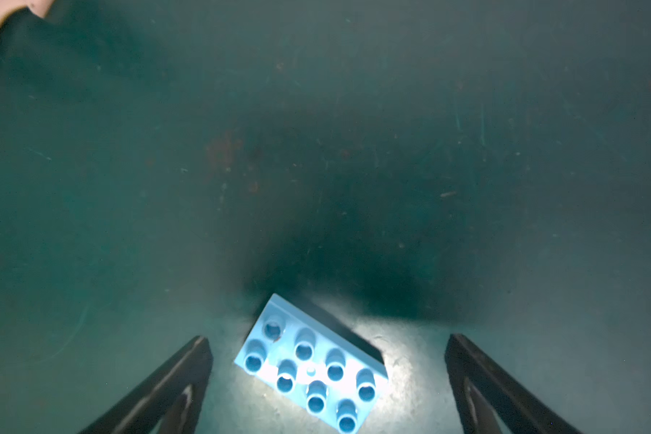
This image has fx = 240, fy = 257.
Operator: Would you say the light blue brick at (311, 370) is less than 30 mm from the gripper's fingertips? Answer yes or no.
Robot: Yes.
